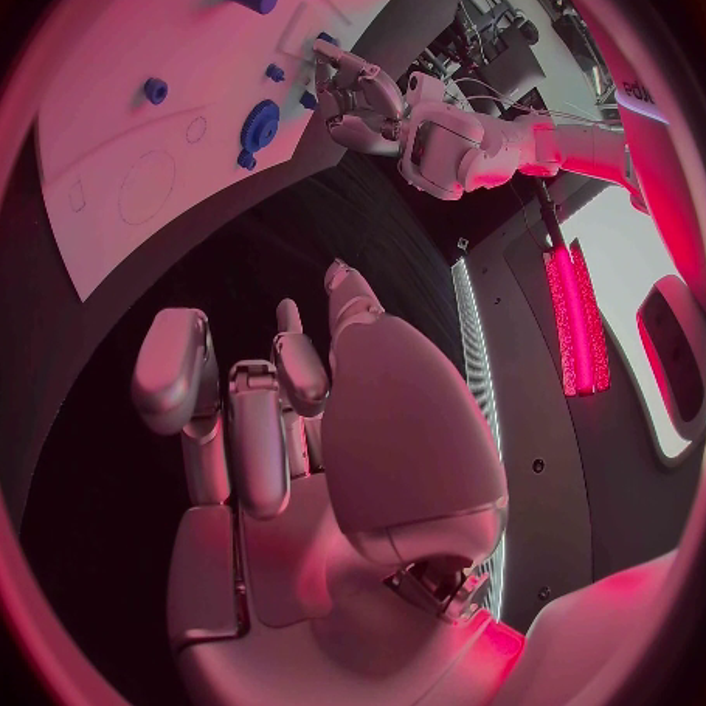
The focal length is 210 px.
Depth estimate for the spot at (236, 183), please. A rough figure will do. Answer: 263 mm
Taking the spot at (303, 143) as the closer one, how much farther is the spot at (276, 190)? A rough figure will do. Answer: 68 mm
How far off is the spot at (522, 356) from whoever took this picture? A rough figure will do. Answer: 1305 mm
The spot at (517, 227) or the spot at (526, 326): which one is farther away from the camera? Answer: the spot at (517, 227)
